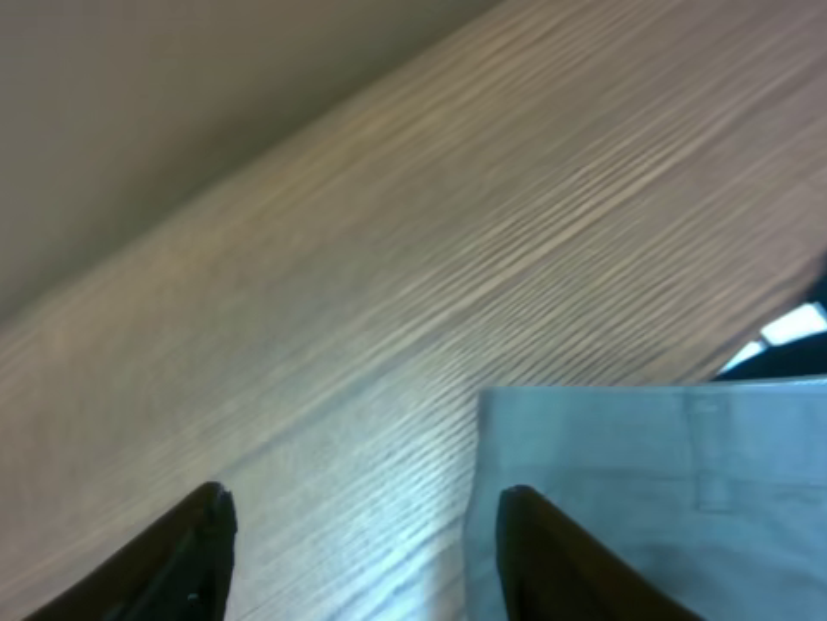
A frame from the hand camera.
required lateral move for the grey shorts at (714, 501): right
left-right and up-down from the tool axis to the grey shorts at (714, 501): 5.9 inches right; 4.0 inches down
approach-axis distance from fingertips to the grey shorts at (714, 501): 4.3 inches
